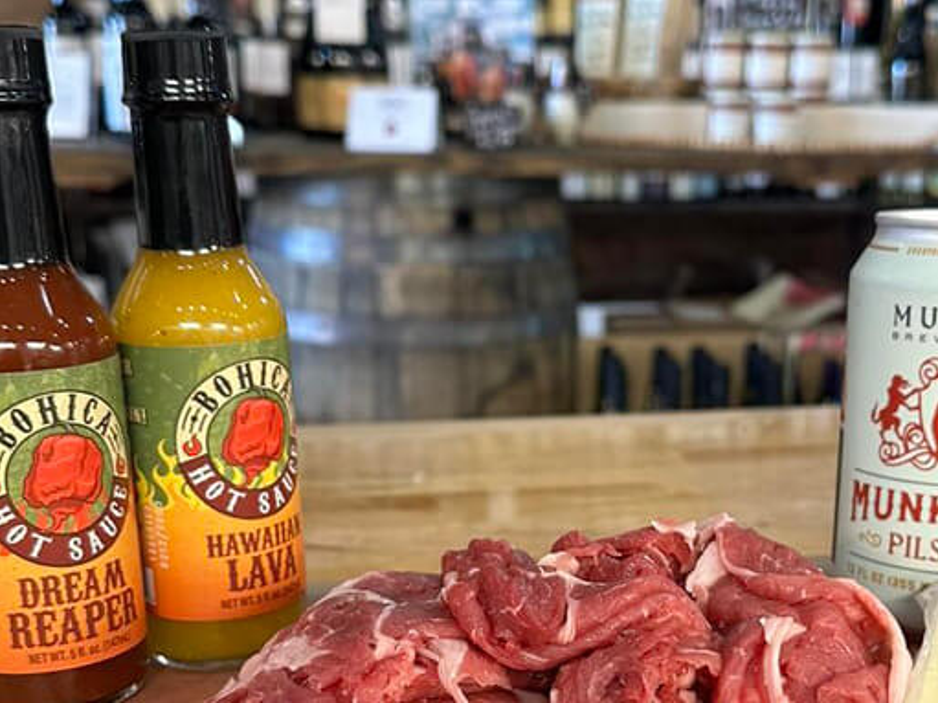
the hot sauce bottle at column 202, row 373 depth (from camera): 36.2 centimetres.
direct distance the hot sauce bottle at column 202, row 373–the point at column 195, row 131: 6.4 centimetres.
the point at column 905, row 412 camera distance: 38.0 centimetres.
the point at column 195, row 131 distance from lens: 35.6 centimetres.
